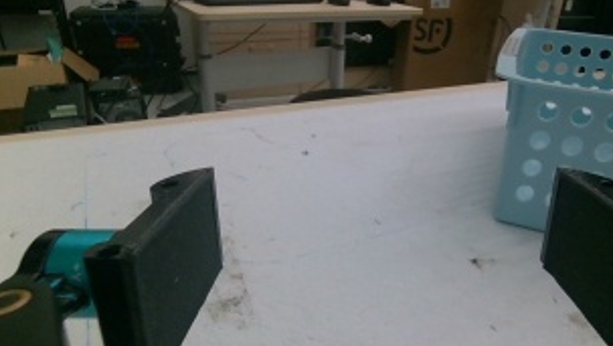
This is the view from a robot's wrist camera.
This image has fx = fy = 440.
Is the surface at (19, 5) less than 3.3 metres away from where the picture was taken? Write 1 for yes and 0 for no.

1

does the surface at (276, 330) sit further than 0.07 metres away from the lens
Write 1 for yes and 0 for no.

1

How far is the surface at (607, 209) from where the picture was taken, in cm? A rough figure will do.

Roughly 8 centimetres.

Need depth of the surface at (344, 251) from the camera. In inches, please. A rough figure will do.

Roughly 9 inches.

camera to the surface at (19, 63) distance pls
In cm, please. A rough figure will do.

Roughly 210 centimetres.

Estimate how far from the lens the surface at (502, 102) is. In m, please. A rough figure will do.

Roughly 0.45 metres.

